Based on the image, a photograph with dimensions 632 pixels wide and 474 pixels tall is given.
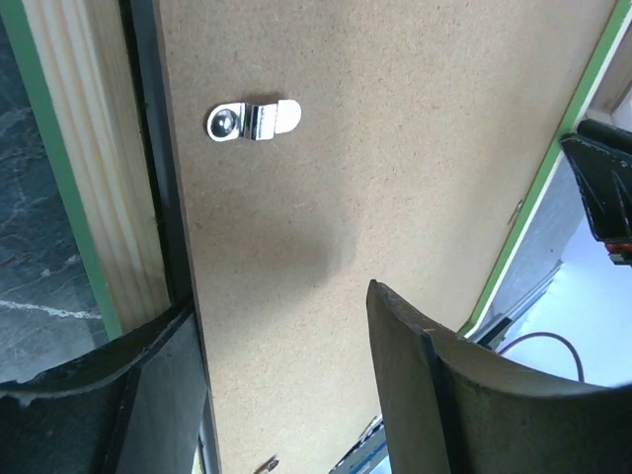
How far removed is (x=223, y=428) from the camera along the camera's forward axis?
0.166m

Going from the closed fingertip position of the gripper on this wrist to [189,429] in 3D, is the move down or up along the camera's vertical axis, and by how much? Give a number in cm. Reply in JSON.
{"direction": "down", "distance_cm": 3.1}

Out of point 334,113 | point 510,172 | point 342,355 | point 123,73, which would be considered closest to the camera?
point 123,73

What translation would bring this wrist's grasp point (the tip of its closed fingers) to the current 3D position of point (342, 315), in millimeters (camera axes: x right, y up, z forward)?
(21, -17, 50)

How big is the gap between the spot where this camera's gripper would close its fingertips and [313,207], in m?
0.031

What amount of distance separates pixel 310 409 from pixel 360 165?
143 millimetres

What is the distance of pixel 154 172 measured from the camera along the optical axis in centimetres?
9.9

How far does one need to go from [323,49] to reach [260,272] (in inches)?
2.68

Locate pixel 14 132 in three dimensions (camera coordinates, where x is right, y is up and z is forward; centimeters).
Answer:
(-6.5, 2.2, 8.8)

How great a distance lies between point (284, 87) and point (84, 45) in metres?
0.047

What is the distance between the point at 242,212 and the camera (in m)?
0.118

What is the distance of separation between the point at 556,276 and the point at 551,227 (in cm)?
31.7

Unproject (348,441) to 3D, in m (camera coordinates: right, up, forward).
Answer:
(0.024, -0.158, 0.328)

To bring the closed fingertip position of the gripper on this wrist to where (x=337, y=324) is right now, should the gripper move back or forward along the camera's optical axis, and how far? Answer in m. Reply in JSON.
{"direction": "forward", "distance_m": 0.052}

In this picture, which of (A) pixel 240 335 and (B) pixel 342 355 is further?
(B) pixel 342 355

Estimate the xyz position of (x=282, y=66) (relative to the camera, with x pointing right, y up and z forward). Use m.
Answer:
(-0.008, 0.041, 0.104)

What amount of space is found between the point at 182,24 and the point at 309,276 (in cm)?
10.0

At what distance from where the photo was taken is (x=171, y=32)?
8.0 cm

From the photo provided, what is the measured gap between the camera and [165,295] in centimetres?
11.9

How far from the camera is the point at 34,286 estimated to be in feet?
0.357

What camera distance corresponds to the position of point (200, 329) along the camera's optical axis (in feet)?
0.410

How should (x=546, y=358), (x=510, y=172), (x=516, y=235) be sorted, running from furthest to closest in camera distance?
(x=546, y=358) → (x=516, y=235) → (x=510, y=172)

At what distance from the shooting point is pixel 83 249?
0.099m

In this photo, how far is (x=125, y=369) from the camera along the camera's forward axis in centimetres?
7.5

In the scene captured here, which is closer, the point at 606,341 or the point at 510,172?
the point at 510,172

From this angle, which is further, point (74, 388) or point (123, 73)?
point (123, 73)

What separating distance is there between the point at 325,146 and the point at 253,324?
6.5 cm
